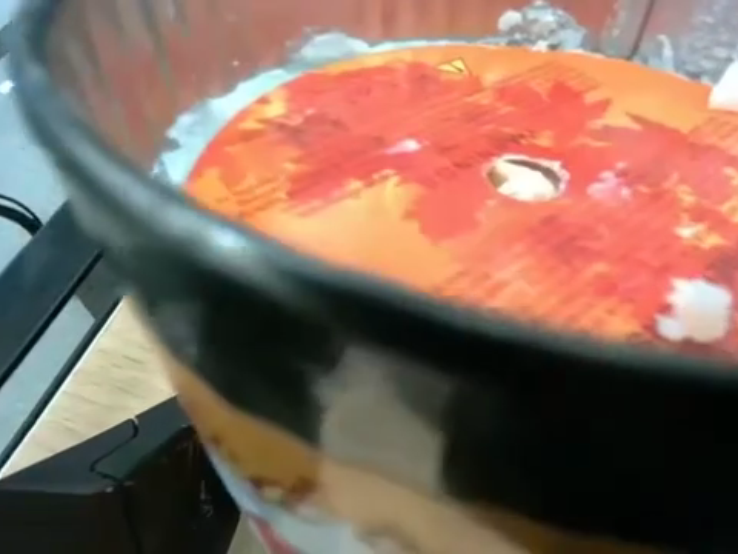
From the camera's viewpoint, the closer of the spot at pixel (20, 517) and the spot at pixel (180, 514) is the spot at pixel (20, 517).
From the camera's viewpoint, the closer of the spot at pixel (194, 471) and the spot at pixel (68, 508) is the spot at pixel (68, 508).
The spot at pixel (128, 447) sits 6.8 cm from the camera.
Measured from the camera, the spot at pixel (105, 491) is 5.8 cm away.
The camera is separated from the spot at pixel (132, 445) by 6.8 cm.
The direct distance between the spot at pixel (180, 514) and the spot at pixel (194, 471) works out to 0.6 cm.
